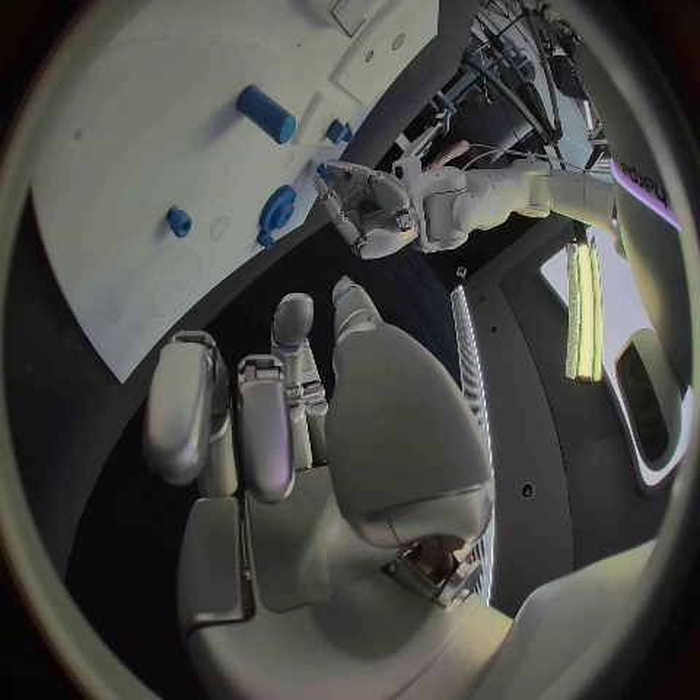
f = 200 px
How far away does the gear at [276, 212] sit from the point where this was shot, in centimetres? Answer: 22
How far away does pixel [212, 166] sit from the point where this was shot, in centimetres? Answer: 10
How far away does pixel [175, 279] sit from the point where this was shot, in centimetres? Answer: 14
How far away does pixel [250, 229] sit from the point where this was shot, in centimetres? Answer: 21
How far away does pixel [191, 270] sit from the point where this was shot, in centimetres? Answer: 15
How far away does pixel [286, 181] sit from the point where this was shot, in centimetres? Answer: 21
